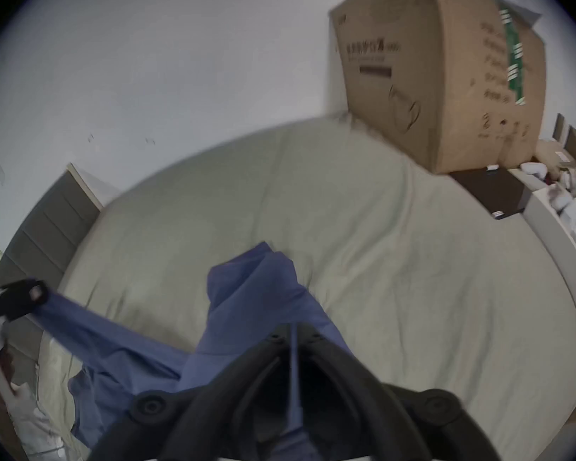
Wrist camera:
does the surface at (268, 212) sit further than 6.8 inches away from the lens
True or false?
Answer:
True.
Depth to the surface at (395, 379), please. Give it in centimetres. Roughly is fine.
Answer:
Approx. 15 centimetres.
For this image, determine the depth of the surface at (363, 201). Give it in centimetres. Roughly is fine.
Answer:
Approx. 34 centimetres.
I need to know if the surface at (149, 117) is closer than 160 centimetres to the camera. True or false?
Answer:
True.
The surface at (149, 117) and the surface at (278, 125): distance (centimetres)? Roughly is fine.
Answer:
Approx. 61 centimetres.
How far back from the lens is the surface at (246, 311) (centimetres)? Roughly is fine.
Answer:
Approx. 24 centimetres.
